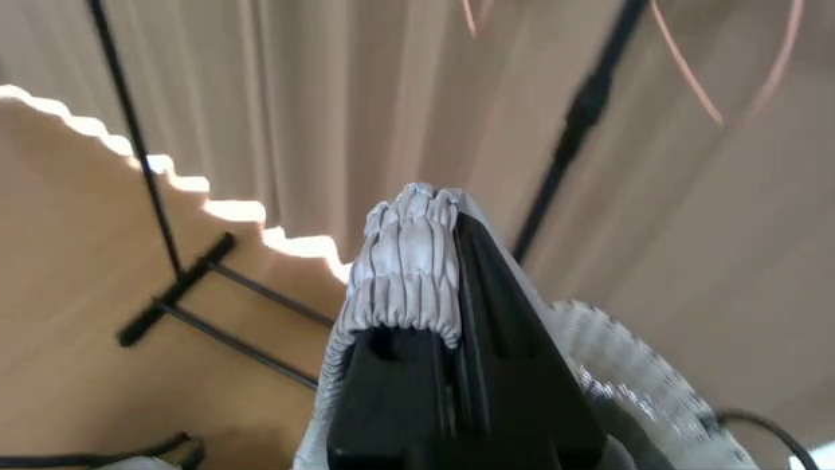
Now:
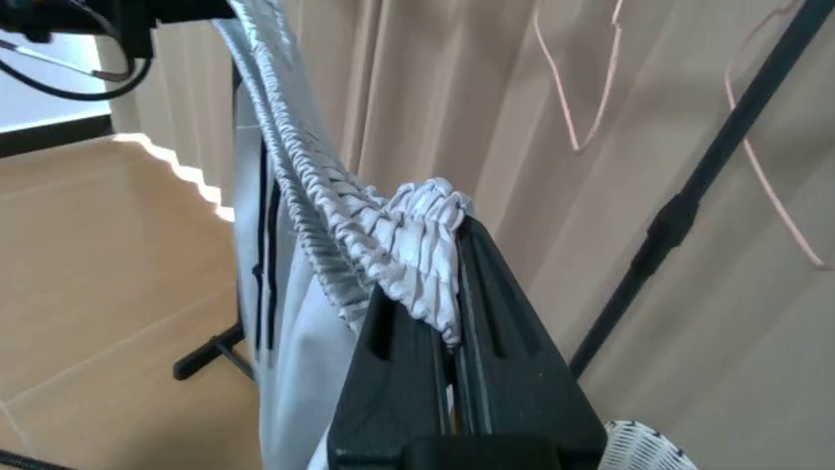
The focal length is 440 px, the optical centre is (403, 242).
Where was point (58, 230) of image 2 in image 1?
out of view
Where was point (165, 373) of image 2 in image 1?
[108, 344]
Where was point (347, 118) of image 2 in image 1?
[242, 38]
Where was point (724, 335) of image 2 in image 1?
[647, 208]
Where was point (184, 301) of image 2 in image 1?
[111, 267]
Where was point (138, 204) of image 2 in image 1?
[31, 171]
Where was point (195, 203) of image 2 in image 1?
[102, 157]
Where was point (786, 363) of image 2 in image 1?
[701, 224]
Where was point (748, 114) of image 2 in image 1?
out of view
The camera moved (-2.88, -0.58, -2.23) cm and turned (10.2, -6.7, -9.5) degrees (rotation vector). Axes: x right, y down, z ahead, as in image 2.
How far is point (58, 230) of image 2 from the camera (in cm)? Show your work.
Match in image 1: out of view, so can't triangulate
Depth by eye ≈ 133.2 cm
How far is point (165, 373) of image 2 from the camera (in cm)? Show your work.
Match in image 1: (108, 344)
Lens distortion: small
With the camera's turn undone = (108, 344) rotated by (-10.2, 6.7, 9.5) degrees = (147, 374)
Parallax in x = 147 − 165 = -18 px
Pixels from centre = 147 − 403 = -256 px
Depth = (focal length × move right − pixels from centre × move ahead) ÷ parallax = (440 × (-2.88) − (-256) × (-2.23)) ÷ (-18) = (-1267.2 − 570.88) ÷ (-18) = -1838.08 ÷ (-18) = 102.1 cm
